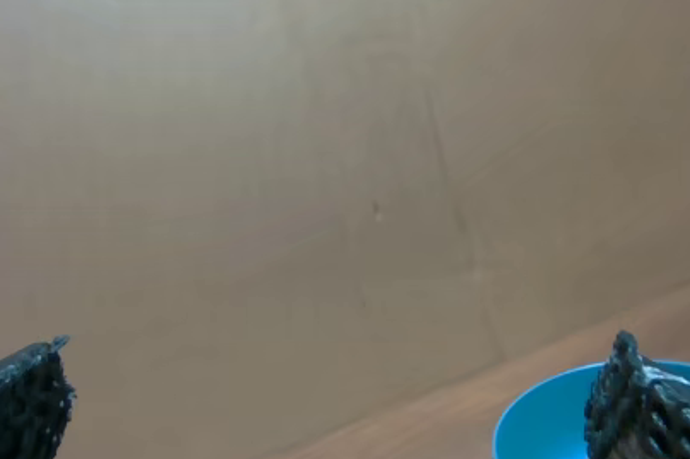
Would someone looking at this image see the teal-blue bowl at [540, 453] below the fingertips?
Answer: yes
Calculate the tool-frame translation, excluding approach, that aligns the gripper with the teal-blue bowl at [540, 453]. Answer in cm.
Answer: 14.3 cm right, 27.5 cm down
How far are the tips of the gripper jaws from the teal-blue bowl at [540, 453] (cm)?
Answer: 36.6 cm
